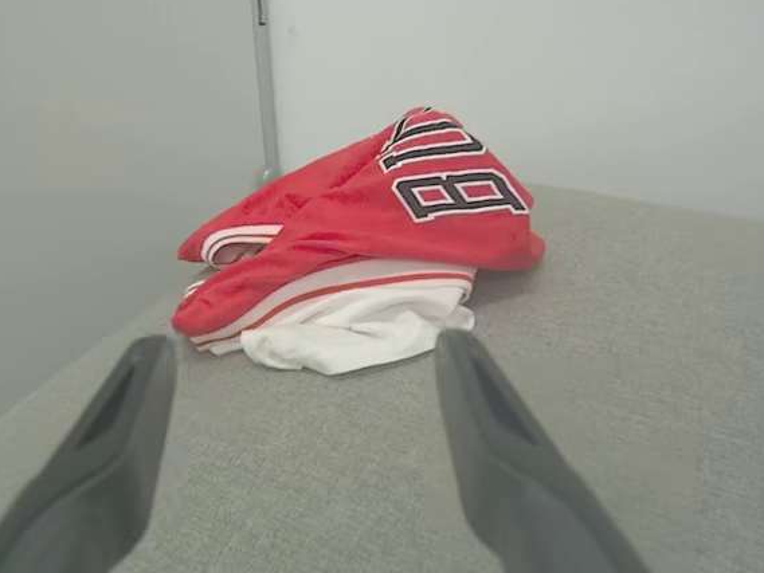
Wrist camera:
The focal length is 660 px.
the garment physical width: 20 cm
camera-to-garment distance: 35 cm
